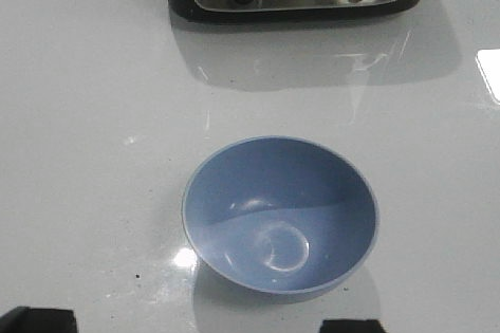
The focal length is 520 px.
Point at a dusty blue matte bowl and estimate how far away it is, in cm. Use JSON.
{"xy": [279, 214], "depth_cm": 41.6}
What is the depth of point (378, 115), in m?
0.479
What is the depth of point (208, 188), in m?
0.394
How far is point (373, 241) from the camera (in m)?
0.336
